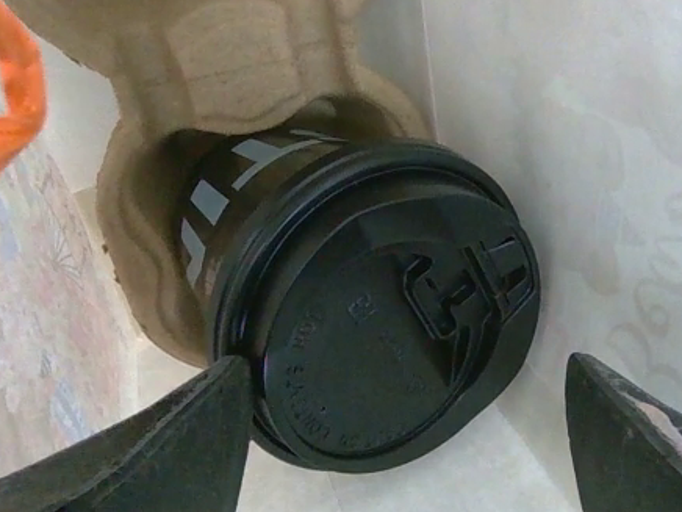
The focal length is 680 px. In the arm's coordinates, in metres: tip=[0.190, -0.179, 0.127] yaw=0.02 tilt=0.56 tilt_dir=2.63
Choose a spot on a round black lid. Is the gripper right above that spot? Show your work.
Round black lid: pixel (374, 299)
Spot straight below the gripper: (503, 246)
Error right in the picture ≈ -0.024 m
Error up in the picture ≈ -0.008 m
Picture right, in the arm's axes = (cos(yaw), sin(yaw)) = (cos(0.02), sin(0.02)) = (1.000, 0.020)
Picture up, in the arm's axes = (-sin(yaw), cos(yaw)) = (-0.020, 1.000)
Move = error right × picture right + error up × picture up = -0.024 × (1.000, 0.020) + (-0.008) × (-0.020, 1.000) = (-0.024, -0.008) m
Goal = tip + move = (0.190, -0.179) + (-0.024, -0.008) = (0.166, -0.187) m
Distance to move = √((-0.024)² + (-0.008)²) = 0.025 m
Lined up (within 0.02 m)? 0.025 ≥ 0.02, so no
